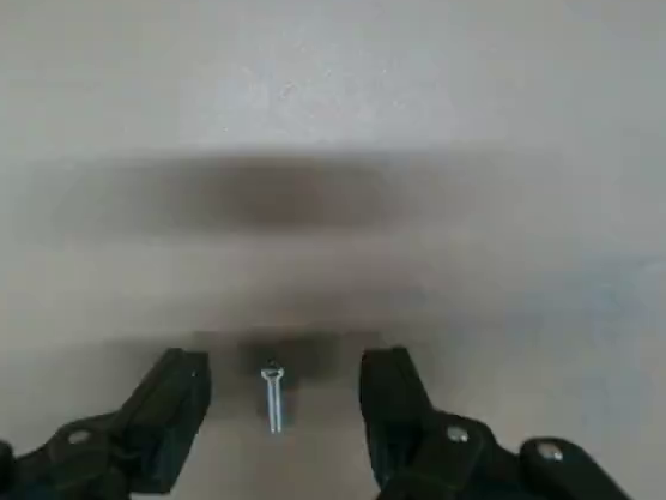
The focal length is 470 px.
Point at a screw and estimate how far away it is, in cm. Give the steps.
Location: (274, 396)
Opposite edges: (272, 360), (272, 433)
Apparent size = 433 − 360 = 73 px
Real size ≈ 3.0 cm
Depth = focal length × real size / apparent size = 470 × 3.0 / 73 = 19.3 cm
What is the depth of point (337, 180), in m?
0.172
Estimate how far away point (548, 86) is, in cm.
17.0
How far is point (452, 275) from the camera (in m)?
0.178
